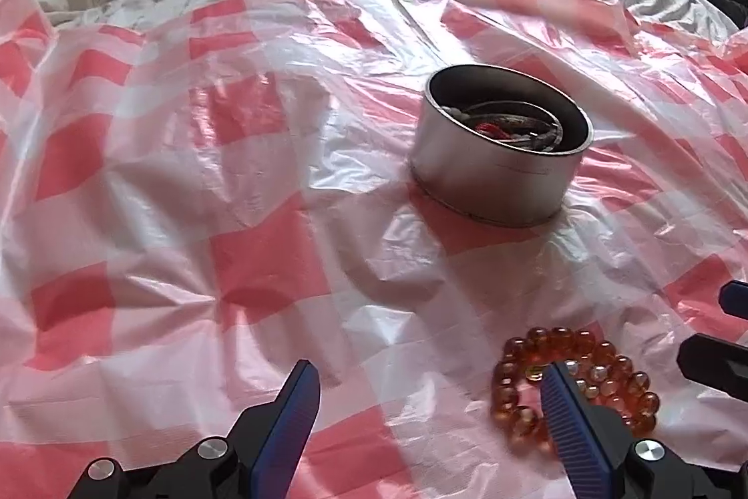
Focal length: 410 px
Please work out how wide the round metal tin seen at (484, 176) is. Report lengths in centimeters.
about 8.6 centimeters
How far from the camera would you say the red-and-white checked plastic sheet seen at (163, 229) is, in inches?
about 6.9 inches
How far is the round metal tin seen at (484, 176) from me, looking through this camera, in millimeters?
about 196 millimeters
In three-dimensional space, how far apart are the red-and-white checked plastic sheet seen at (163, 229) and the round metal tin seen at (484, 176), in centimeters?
about 16.2 centimeters
